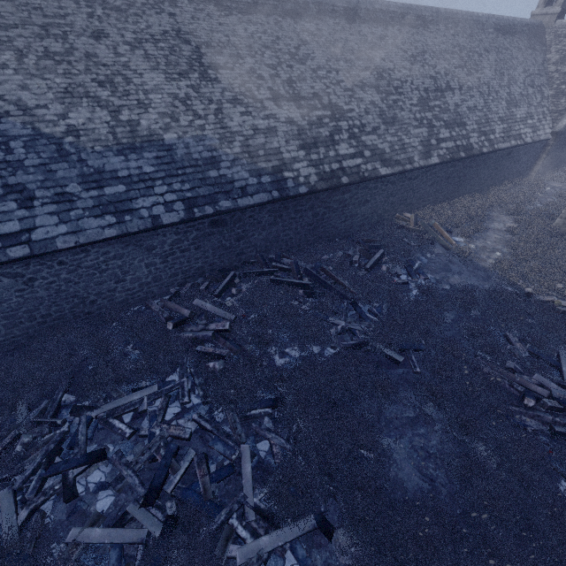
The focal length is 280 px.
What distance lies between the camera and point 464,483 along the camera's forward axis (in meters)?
5.57

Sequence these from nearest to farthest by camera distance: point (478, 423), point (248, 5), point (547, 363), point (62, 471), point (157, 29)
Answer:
point (62, 471) → point (478, 423) → point (547, 363) → point (157, 29) → point (248, 5)

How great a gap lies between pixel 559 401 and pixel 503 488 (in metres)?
2.78

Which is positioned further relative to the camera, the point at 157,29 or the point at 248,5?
the point at 248,5

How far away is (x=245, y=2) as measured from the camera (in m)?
11.6

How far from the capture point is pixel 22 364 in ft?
24.3

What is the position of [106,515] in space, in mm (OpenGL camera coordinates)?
(-3314, -4361, -5316)

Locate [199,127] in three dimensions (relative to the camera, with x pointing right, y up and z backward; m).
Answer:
(-2.79, 5.18, -9.44)

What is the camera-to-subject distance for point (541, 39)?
21.0m

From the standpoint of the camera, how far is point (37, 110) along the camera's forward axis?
775 cm

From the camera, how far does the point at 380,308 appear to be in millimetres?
9602

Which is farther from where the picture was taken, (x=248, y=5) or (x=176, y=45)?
(x=248, y=5)

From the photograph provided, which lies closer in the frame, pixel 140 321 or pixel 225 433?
pixel 225 433

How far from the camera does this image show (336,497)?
17.8ft

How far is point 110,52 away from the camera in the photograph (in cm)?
888

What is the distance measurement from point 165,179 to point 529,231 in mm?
16771

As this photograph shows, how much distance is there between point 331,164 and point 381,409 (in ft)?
29.3

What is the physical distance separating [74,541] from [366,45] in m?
20.0

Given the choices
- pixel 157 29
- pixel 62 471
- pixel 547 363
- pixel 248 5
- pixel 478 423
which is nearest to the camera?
pixel 62 471

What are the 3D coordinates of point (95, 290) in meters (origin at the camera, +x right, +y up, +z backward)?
(-5.70, -0.23, -8.62)

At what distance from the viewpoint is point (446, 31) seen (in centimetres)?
1670

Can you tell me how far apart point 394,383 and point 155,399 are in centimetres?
618

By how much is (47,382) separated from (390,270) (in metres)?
11.4
